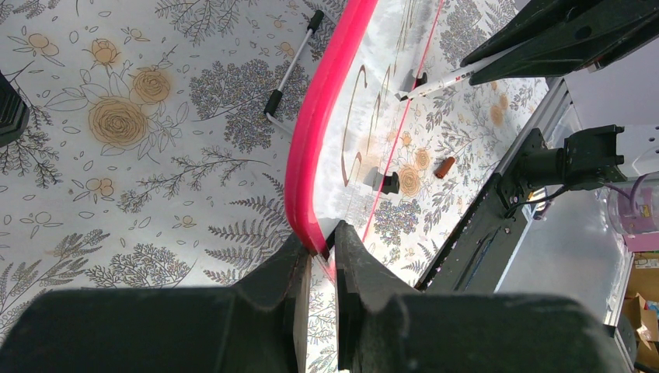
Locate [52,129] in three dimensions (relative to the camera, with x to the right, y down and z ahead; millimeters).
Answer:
(-199, -43, 235)

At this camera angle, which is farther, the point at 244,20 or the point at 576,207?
the point at 576,207

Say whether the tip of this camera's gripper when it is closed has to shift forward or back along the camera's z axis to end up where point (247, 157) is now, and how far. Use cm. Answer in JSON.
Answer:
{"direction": "forward", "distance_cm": 16.6}

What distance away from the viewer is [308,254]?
10.7 centimetres

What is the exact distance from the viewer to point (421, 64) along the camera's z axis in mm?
471

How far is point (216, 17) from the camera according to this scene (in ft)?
1.014

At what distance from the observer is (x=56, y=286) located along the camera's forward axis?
9.05 inches

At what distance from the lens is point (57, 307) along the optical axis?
0.106 feet

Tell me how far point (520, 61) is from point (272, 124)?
8.61 inches

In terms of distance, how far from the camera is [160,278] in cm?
26.6

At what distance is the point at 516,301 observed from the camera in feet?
0.110

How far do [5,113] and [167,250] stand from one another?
0.134 metres

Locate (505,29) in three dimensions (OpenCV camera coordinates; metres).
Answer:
(0.126, -0.116, 0.240)

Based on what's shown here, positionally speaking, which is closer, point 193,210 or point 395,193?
point 193,210

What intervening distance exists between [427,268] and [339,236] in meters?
0.365

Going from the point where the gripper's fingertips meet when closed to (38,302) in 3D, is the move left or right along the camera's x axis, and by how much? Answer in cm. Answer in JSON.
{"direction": "left", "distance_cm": 2.7}

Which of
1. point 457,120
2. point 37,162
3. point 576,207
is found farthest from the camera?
point 576,207

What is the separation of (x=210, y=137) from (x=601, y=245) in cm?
93.3

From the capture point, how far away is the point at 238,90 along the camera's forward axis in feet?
1.035

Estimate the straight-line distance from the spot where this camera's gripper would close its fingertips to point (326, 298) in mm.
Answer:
225

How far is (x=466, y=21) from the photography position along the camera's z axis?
55.1 centimetres

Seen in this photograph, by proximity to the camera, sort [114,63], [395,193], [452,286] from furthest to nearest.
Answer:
[452,286] → [395,193] → [114,63]

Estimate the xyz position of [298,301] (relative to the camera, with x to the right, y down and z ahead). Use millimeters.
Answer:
(-8, 25, 75)

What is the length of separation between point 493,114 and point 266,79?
0.419 m

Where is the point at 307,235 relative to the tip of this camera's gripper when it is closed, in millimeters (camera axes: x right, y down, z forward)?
(-5, -6, -53)

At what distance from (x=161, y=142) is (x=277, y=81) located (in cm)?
13.0

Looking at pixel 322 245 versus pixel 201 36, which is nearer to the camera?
pixel 322 245
